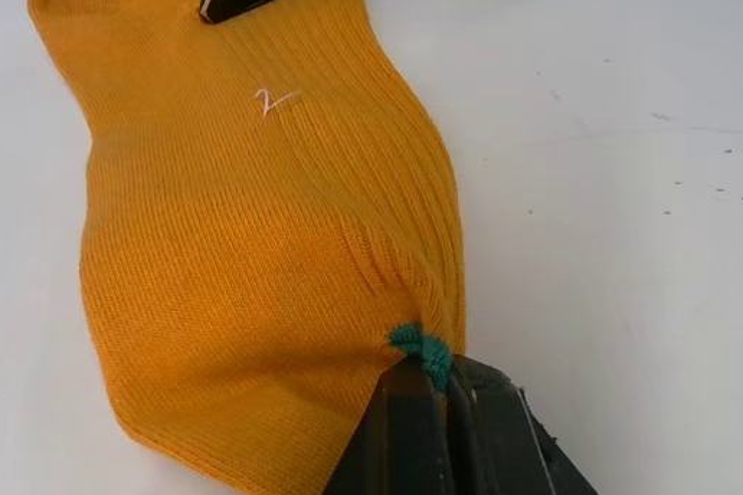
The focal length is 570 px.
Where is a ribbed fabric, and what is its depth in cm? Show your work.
Location: (261, 248)
Edge pixels: (81, 265), (455, 196)
Size in pixels = √((455 − 81)² + (265 − 196)²) = 380 px
Actual size ≈ 7.8 cm
Distance = focal length × actual size / size in pixels = 570 × 7.8 / 380 = 11.7 cm
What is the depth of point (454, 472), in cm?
7.2
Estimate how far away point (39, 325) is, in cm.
12.9
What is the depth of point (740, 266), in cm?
10.4
